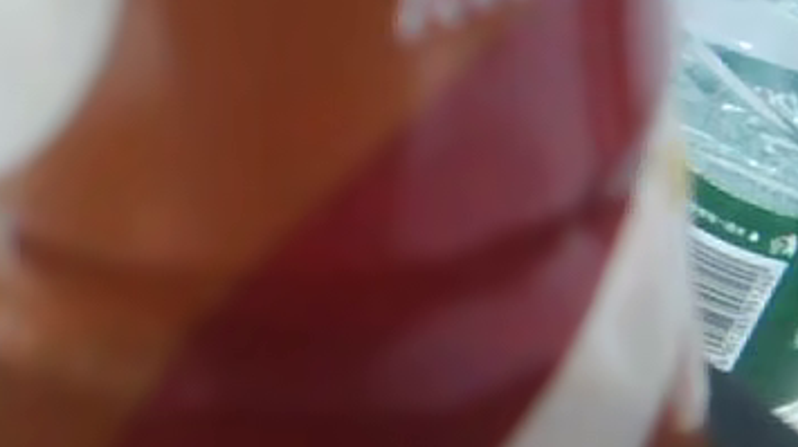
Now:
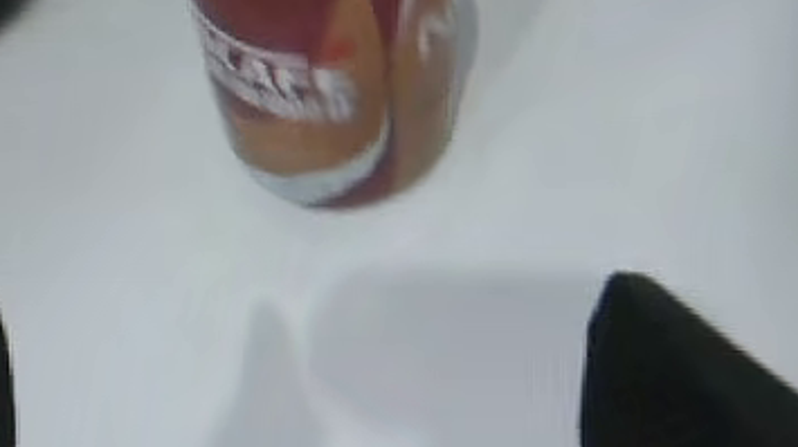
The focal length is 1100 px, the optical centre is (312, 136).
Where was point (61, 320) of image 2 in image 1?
out of view
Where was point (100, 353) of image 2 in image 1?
out of view
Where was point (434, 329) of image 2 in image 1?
out of view
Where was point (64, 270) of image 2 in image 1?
out of view
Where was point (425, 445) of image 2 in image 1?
out of view
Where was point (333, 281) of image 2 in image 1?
out of view
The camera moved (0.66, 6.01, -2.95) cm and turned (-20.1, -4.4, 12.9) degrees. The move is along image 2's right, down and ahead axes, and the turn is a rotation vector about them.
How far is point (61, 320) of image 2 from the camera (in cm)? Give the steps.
In image 1: out of view, so can't triangulate
Estimated depth ≈ 19.3 cm
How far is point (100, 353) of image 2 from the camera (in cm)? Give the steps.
In image 1: out of view, so can't triangulate
Estimated depth ≈ 19.0 cm
